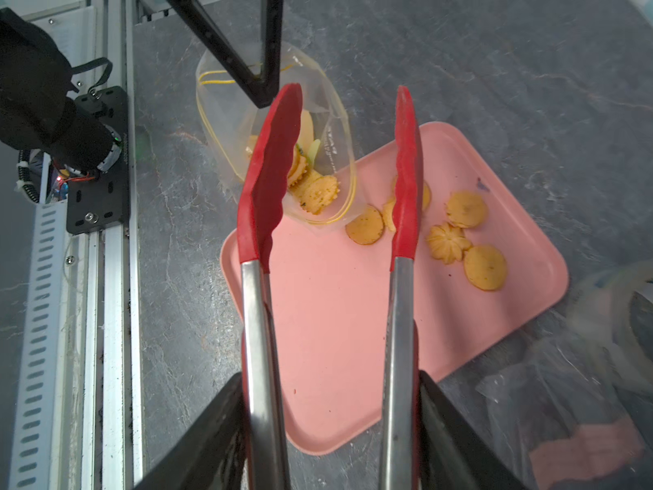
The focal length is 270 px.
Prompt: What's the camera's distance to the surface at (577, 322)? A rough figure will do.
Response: approximately 10 in

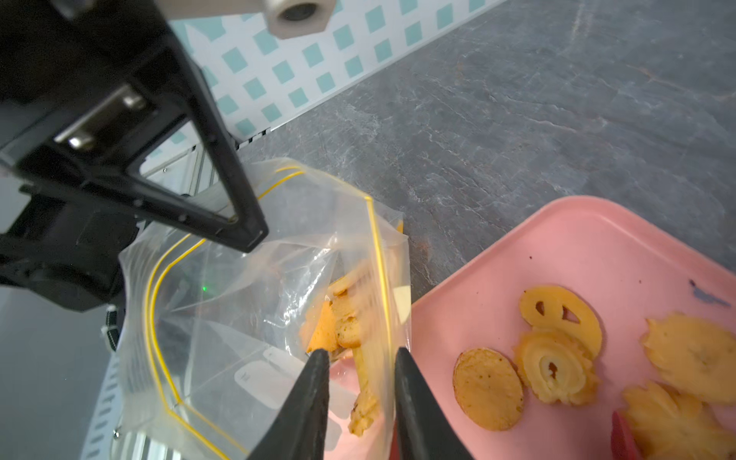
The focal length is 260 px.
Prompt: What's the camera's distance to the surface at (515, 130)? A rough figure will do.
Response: approximately 10 in

